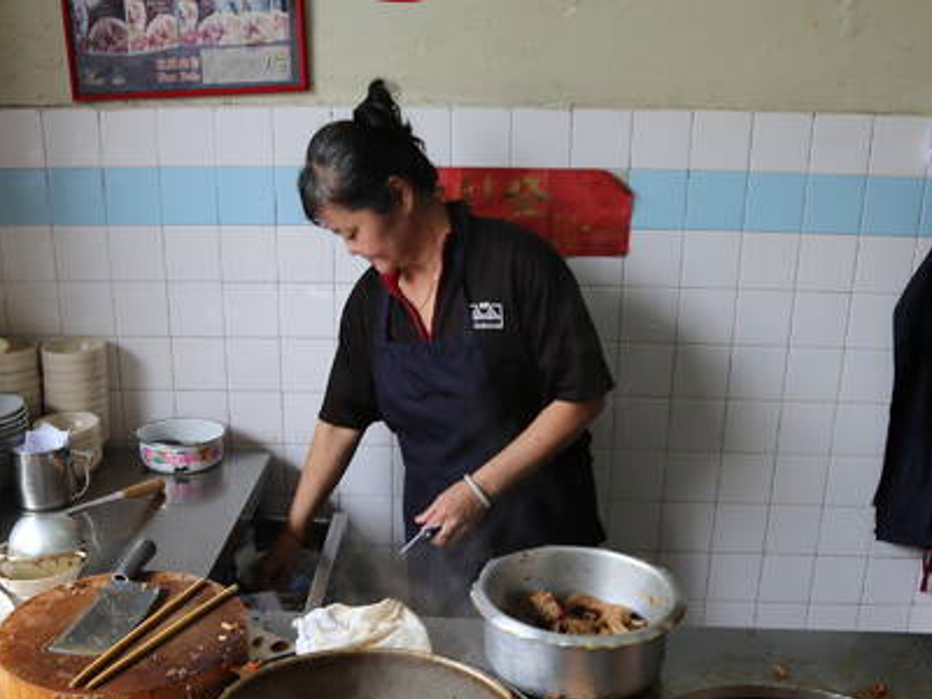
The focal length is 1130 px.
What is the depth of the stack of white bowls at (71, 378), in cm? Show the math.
Edges: (75, 336), (75, 412)
Physical size ≈ 23.6 cm
Apparent size = 412 - 336 = 76 px
Depth = focal length × physical size / apparent size = 1130 × 23.6 / 76 = 350.9 cm
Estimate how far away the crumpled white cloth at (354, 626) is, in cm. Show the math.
Edges: (294, 627), (425, 626)
Physical size ≈ 23.9 cm
Apparent size = √((425 - 294)² + (627 - 626)²) = 131 px
Depth = focal length × physical size / apparent size = 1130 × 23.9 / 131 = 206.2 cm
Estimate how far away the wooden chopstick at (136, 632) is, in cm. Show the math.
Edges: (72, 687), (205, 579)
Physical size ≈ 30.7 cm
Apparent size = √((205 - 72)² + (687 - 579)²) = 171 px
Depth = focal length × physical size / apparent size = 1130 × 30.7 / 171 = 202.9 cm
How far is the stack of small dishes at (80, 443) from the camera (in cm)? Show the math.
Edges: (44, 415), (100, 465)
Physical size ≈ 22.9 cm
Apparent size = √((100 - 44)² + (465 - 415)²) = 75 px
Depth = focal length × physical size / apparent size = 1130 × 22.9 / 75 = 345.0 cm
